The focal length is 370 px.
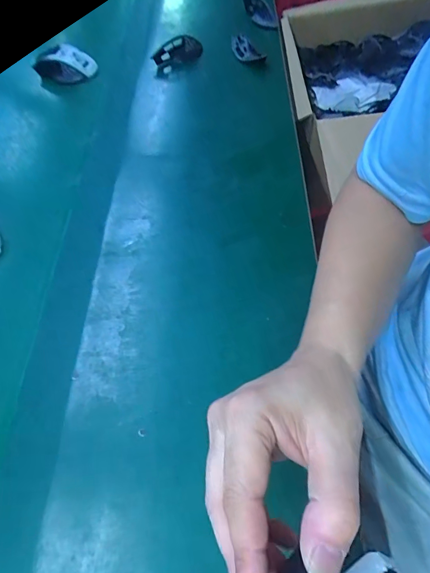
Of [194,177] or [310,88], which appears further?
[310,88]

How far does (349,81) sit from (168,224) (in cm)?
55.2

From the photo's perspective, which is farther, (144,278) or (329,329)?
(144,278)

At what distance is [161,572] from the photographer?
0.897ft

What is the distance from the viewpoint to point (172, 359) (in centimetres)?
36.0

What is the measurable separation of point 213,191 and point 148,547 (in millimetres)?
387

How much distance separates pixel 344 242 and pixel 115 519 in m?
0.304

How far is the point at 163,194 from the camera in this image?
0.476 meters

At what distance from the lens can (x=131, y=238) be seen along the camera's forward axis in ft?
1.445

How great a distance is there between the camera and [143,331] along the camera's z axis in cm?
37.6

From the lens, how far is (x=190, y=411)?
0.333 metres

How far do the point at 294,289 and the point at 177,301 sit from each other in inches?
4.91

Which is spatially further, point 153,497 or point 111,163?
point 111,163

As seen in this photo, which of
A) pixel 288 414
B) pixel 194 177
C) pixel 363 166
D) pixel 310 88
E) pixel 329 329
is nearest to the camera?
pixel 288 414

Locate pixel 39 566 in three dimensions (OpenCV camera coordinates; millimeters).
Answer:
(-134, 213, 279)

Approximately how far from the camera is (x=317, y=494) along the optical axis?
0.174m

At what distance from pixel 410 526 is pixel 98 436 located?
316mm

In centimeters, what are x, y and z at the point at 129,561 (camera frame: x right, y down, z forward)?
(-6.5, 20.9, 27.8)

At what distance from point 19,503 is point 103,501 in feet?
0.233

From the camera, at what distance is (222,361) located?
0.357 m

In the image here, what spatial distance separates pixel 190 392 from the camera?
1.123 ft

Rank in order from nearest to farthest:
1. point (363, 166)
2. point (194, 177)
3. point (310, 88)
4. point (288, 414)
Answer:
point (288, 414), point (363, 166), point (194, 177), point (310, 88)

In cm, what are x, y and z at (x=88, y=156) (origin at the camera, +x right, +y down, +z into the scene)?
(-18.3, -18.8, 53.0)
